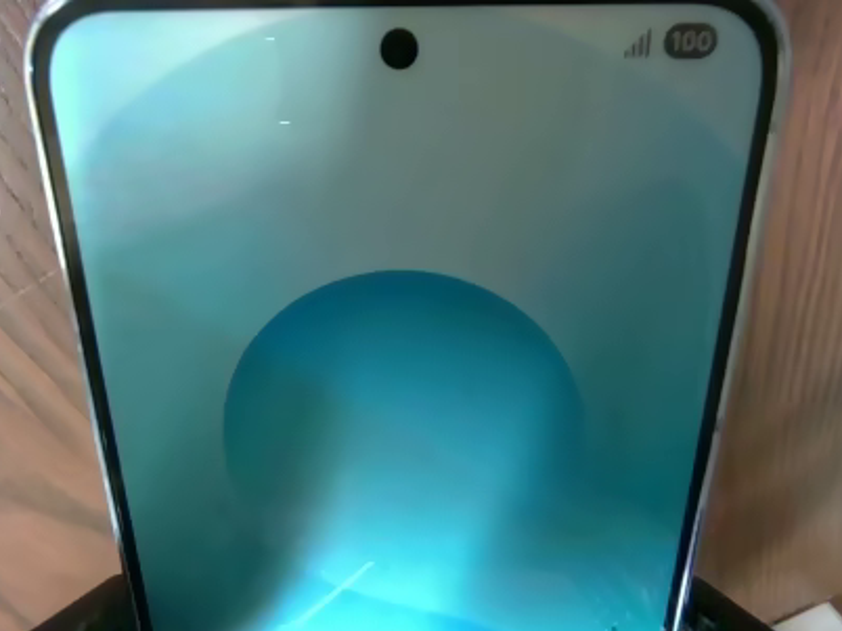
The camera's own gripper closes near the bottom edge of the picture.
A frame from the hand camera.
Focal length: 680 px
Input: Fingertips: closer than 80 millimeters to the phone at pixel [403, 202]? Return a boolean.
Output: true
